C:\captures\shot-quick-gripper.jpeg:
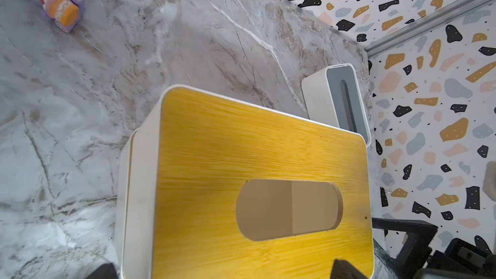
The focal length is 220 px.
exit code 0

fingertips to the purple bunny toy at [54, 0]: 0.289 metres.
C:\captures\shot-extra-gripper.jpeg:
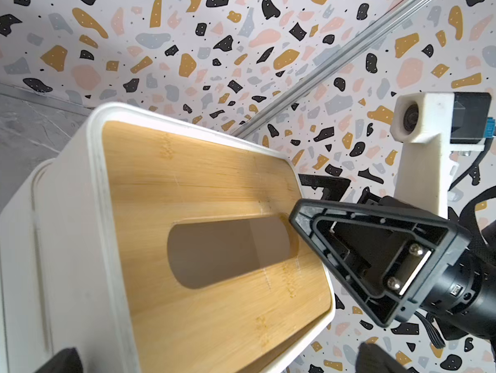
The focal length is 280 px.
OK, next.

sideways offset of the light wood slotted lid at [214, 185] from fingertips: Left: 0.004 metres.
